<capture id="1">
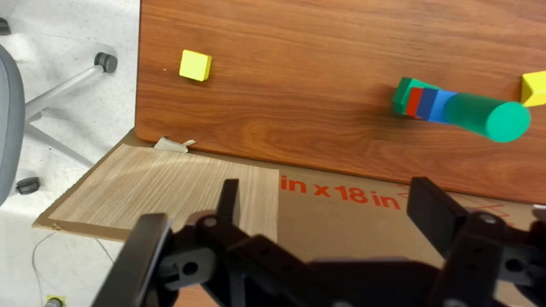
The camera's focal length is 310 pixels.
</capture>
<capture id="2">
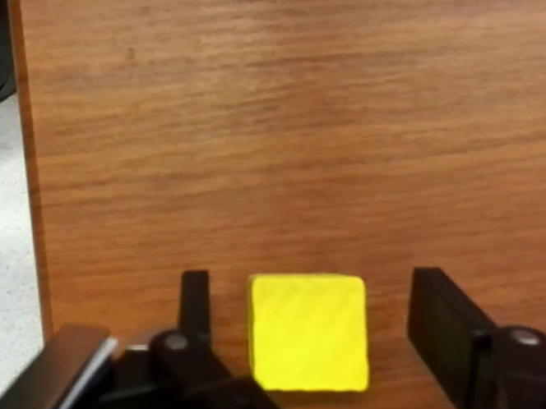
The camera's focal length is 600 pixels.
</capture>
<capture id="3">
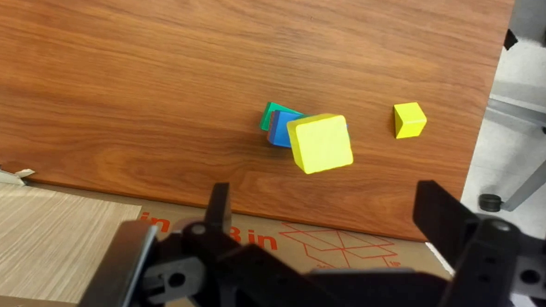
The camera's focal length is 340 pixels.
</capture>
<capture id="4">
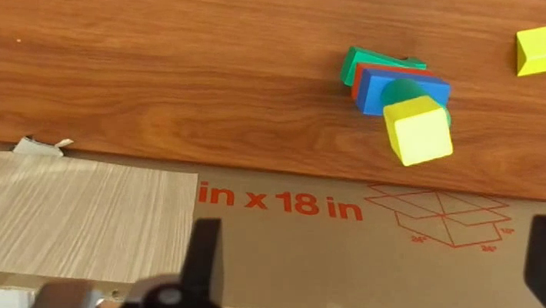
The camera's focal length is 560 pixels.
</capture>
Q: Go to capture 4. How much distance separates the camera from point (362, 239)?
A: 51.3 cm, roughly.
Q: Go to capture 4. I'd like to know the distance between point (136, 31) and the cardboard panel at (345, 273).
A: approx 27.9 cm
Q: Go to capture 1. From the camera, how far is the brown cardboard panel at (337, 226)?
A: The brown cardboard panel at (337, 226) sits about 36.0 cm away.
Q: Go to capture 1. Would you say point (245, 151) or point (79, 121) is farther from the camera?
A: Point (79, 121) sits farther back.
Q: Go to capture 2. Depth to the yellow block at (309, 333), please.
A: Close to 15.9 cm.
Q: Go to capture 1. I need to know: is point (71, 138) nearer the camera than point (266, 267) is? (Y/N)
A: N
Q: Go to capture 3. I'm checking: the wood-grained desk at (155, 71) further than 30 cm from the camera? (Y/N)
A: Y
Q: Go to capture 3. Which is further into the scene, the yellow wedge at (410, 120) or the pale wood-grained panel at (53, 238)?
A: The yellow wedge, by depth.
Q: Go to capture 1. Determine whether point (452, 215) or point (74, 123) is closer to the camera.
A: Point (452, 215), by the look of it.
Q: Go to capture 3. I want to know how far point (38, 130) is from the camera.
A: Approximately 37.3 cm.
